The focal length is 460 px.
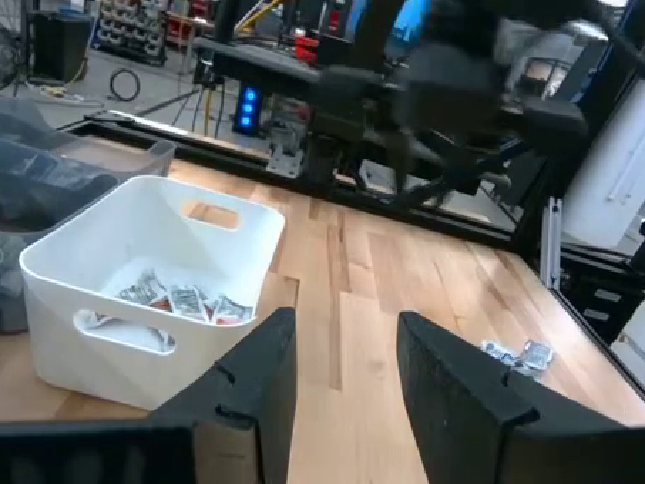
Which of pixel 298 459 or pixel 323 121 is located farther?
pixel 323 121

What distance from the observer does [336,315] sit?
49.3 centimetres

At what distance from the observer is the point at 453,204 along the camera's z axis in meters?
0.89

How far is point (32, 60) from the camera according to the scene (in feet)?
11.05

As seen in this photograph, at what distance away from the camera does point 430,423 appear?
8.5 cm

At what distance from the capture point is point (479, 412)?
6.7 centimetres

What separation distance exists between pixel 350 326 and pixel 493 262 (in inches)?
14.09

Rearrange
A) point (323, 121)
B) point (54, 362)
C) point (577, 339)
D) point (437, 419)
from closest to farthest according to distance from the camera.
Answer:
1. point (437, 419)
2. point (54, 362)
3. point (577, 339)
4. point (323, 121)

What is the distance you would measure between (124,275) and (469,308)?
1.351ft

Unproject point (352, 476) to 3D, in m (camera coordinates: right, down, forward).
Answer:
(0.021, 0.164, 0.320)

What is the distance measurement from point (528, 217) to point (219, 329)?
0.68m

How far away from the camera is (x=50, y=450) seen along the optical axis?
3.5cm

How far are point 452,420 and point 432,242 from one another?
0.68 m

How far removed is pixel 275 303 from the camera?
0.48 metres

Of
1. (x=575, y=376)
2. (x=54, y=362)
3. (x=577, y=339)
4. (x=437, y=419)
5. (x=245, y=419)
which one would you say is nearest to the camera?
(x=245, y=419)

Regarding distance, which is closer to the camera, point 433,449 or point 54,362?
point 433,449

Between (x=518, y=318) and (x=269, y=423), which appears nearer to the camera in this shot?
(x=269, y=423)

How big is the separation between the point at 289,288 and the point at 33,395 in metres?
0.27

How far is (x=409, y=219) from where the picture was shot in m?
0.78

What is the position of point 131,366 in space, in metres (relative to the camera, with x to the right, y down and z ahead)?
(-0.124, 0.081, 0.295)

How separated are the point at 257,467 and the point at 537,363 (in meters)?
0.52

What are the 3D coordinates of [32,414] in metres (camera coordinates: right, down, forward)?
(-0.187, 0.111, 0.287)

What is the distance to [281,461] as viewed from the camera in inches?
3.27
